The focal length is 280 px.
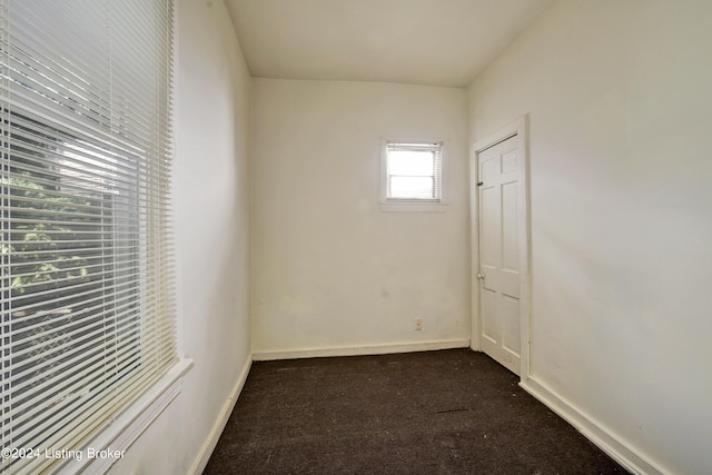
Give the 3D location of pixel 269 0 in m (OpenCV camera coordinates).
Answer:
(-0.58, -1.59, 1.86)

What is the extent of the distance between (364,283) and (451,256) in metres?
0.98

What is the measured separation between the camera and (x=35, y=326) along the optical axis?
0.64m

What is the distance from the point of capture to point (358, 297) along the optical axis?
9.41ft

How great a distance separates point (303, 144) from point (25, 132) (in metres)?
2.28

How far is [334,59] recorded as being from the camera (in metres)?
2.49

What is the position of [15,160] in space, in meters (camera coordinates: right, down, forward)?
(-0.78, -0.18, 0.63)

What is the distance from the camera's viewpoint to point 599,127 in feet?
5.36

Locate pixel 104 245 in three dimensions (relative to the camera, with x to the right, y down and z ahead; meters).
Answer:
(-0.84, 0.03, 0.92)

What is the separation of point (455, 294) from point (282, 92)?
274 cm

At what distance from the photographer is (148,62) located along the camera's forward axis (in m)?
1.08

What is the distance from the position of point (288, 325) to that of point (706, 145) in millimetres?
2982

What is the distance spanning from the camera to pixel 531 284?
7.08 ft

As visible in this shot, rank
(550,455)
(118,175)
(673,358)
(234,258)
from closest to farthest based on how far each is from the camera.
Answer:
1. (118,175)
2. (673,358)
3. (550,455)
4. (234,258)

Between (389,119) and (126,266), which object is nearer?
(126,266)

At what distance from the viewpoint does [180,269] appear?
1.27 m

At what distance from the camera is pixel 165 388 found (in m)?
1.07

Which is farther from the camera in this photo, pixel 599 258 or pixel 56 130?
pixel 599 258

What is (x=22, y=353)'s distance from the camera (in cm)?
60

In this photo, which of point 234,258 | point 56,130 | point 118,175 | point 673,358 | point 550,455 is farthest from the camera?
point 234,258

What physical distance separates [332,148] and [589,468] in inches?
115

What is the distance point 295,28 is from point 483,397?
10.3 feet
